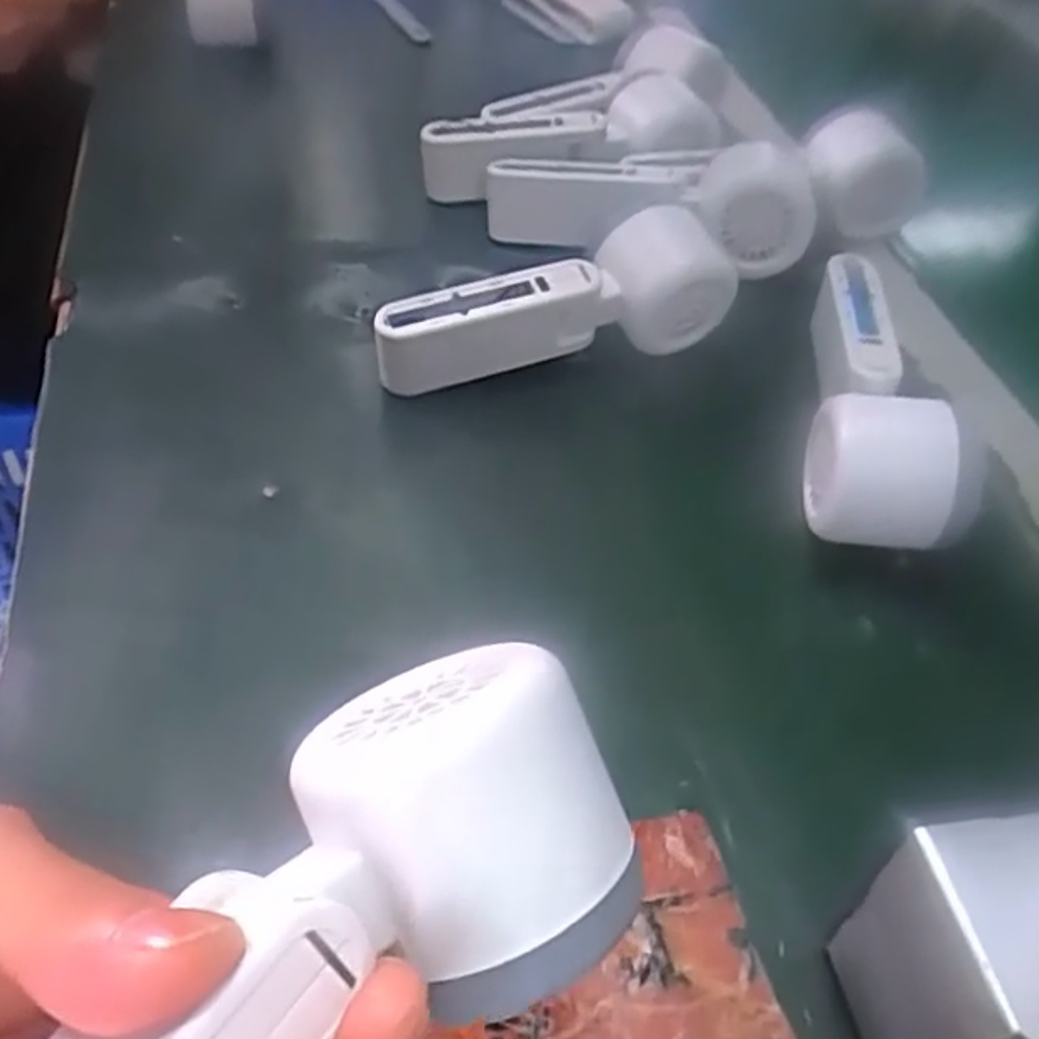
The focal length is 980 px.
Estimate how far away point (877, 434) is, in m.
0.394
